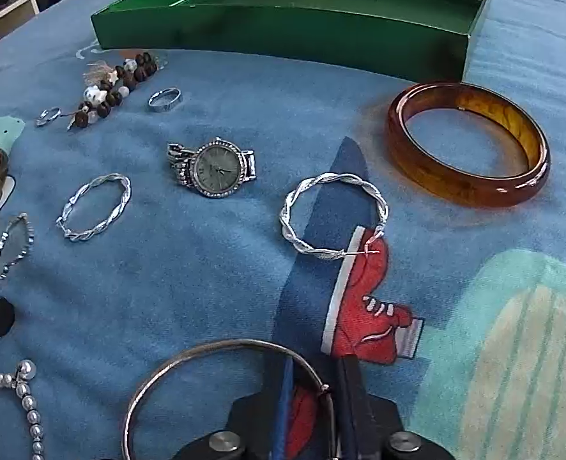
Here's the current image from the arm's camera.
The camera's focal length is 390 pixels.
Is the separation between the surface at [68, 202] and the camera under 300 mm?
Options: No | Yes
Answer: Yes
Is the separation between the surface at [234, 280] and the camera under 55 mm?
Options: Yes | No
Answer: No
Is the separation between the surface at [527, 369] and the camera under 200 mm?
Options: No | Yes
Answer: Yes
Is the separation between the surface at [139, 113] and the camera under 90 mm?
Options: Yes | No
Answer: No
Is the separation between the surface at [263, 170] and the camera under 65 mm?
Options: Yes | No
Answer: No
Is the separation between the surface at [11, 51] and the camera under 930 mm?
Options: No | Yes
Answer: Yes
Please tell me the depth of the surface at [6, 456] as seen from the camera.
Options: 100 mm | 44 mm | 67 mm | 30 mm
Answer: 100 mm
